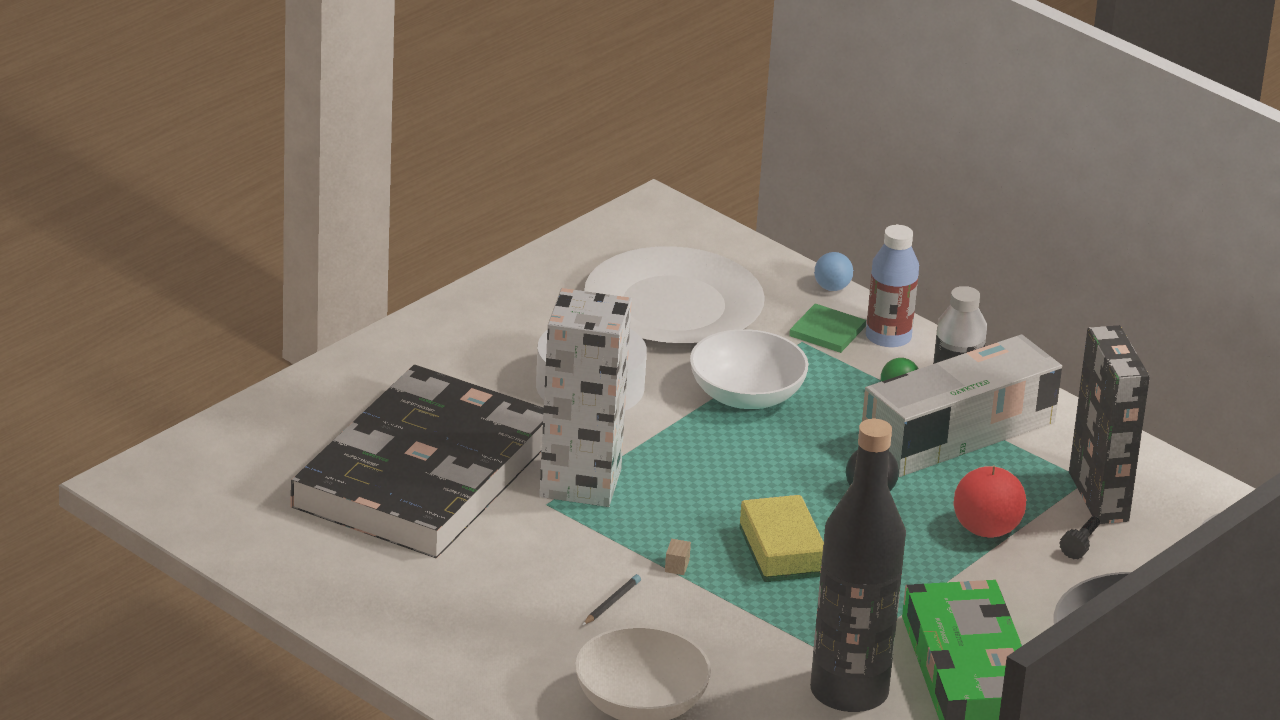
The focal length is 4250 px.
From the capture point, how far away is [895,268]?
14.862 ft

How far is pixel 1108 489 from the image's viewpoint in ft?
14.106

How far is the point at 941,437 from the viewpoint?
4.381 m

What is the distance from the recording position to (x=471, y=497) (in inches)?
167.40

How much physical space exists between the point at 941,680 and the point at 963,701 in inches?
1.37

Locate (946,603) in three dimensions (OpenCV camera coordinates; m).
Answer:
(0.297, 0.236, 4.128)

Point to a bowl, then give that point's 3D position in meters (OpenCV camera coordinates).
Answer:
(642, 673), at (0.002, 0.300, 4.065)

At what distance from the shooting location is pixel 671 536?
426.6cm

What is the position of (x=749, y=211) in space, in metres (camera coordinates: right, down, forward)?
(0.165, -0.223, 6.391)

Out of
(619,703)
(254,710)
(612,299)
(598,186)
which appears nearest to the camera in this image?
(619,703)

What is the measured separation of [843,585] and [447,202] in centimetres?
248.8

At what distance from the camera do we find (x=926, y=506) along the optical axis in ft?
14.217

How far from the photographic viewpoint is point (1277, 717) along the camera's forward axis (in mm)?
3800

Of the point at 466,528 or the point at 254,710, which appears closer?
the point at 466,528

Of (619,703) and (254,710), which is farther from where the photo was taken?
(254,710)

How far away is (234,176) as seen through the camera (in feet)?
20.989

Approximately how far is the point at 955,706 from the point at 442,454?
0.626 m

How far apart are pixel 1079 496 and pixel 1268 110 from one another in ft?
1.537
